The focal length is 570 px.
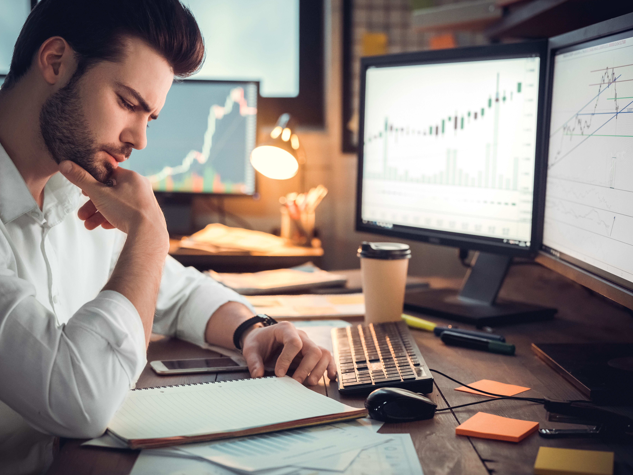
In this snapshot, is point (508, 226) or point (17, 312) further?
point (508, 226)

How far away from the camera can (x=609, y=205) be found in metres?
0.82

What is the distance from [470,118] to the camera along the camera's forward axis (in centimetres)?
118

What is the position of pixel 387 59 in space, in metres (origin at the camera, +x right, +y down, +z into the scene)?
(0.16, -0.41, 1.31)

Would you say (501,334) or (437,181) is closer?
(501,334)

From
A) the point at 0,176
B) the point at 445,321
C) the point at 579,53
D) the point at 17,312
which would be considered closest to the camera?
the point at 17,312

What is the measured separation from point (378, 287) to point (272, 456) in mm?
545

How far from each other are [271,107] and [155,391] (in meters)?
1.65

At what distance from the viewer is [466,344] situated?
94 cm

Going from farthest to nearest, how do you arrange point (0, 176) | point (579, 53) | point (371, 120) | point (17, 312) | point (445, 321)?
point (371, 120)
point (445, 321)
point (579, 53)
point (0, 176)
point (17, 312)

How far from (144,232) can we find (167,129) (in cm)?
126

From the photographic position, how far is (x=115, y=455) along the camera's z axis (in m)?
0.56

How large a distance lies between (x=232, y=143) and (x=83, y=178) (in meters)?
1.15

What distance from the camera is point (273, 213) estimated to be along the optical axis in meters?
2.20

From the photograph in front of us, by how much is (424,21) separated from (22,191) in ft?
4.21

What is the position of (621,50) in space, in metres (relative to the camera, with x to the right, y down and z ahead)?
(0.43, -0.26, 0.80)

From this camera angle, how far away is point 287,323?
2.71 feet

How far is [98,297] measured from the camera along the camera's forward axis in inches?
25.6

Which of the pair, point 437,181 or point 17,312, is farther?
point 437,181

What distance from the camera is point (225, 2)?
7.10 ft

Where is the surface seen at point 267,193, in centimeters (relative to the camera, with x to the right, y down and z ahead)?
(-19, -17, 217)

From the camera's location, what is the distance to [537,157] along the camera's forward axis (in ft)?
3.51

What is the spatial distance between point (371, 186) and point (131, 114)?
0.68 metres
